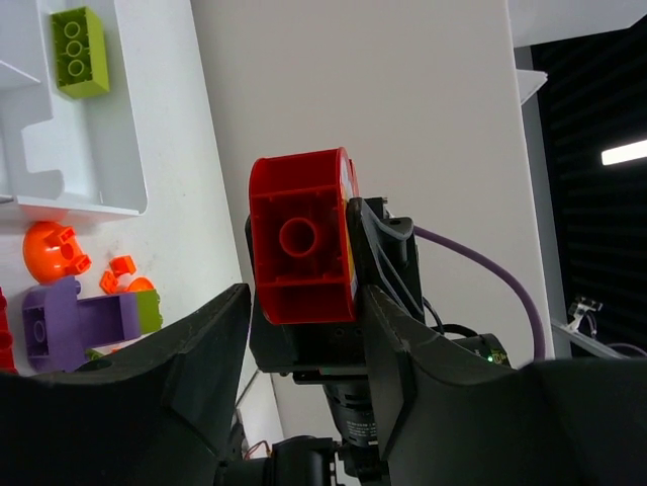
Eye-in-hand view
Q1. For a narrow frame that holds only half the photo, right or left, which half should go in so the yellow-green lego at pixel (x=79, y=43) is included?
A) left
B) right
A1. A

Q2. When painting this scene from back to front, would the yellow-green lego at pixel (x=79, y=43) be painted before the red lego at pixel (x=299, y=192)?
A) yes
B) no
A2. A

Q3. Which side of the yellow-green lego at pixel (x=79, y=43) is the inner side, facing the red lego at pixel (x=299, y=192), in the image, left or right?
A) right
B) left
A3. A

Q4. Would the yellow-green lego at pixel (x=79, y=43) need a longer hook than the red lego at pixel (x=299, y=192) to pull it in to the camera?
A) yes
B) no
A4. A

